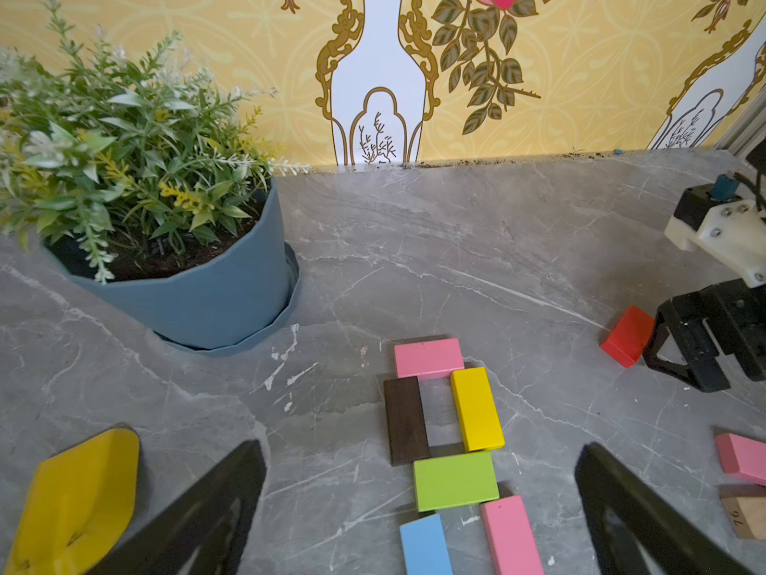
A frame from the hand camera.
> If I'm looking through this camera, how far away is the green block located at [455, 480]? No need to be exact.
24 cm
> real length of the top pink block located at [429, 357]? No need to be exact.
6 cm
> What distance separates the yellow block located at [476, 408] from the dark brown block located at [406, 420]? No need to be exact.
6 cm
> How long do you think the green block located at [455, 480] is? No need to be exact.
6 cm
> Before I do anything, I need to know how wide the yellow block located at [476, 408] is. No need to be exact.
3 cm
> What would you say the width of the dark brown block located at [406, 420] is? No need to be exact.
3 cm
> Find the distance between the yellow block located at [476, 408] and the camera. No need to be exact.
27 cm
